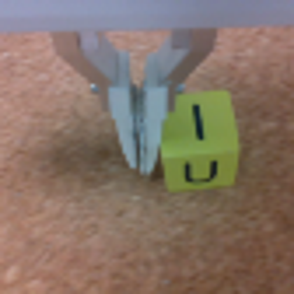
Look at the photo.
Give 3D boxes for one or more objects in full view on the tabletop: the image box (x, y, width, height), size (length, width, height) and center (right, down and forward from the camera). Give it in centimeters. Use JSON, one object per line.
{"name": "yellow-green cube", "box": [161, 91, 77, 101], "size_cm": [4.2, 3.6, 2.8], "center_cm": [2.5, -0.3, 18.5]}

